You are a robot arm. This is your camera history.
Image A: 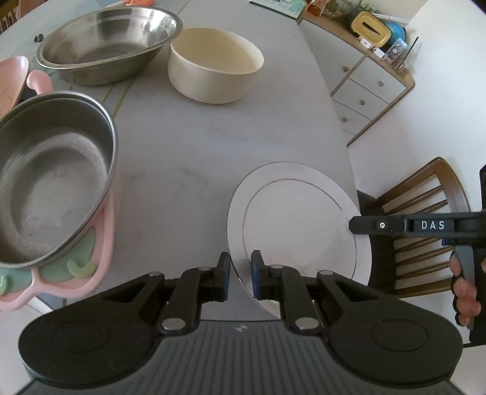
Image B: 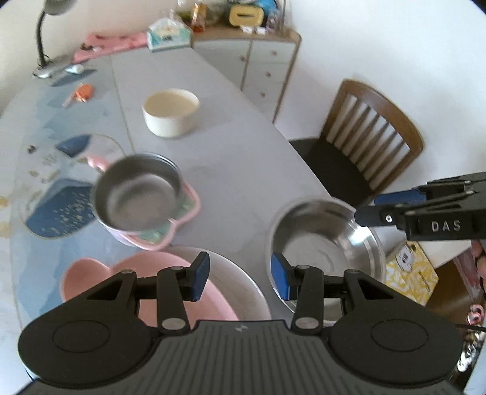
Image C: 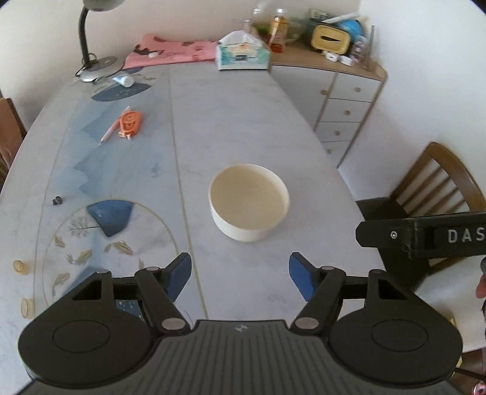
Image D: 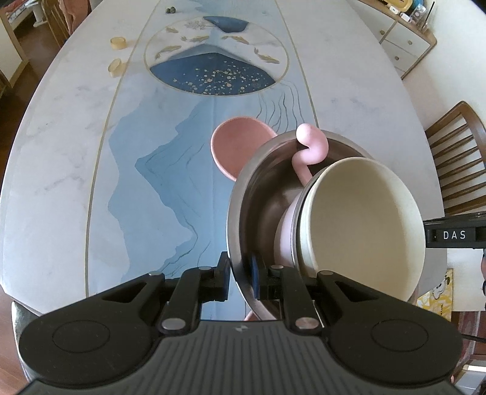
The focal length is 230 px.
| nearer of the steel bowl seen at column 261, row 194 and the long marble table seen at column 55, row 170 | steel bowl |
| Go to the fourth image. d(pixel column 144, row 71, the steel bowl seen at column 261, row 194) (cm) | 28 |
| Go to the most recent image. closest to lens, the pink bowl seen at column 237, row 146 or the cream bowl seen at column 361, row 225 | cream bowl |
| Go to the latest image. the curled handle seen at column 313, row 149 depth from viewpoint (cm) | 16 |
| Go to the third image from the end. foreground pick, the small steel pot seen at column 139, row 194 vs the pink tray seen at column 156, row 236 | pink tray |
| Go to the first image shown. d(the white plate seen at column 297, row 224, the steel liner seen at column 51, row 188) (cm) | 21 |
